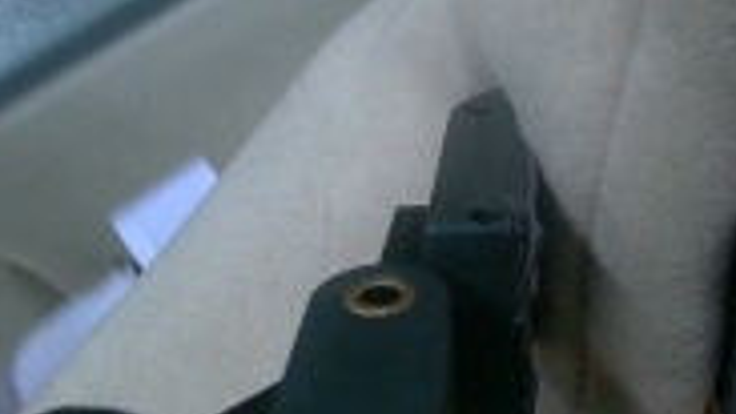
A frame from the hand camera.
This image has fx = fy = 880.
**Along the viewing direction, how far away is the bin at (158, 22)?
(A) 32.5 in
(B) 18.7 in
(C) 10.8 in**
C

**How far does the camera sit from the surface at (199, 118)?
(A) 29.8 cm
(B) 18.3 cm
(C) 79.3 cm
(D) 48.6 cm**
A

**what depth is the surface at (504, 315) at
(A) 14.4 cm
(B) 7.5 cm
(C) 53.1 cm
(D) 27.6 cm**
B

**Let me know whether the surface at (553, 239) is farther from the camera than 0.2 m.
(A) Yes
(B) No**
B

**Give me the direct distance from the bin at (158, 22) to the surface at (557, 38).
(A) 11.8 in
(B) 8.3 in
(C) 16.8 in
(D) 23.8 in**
B

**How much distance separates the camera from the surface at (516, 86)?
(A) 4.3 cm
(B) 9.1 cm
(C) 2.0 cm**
B

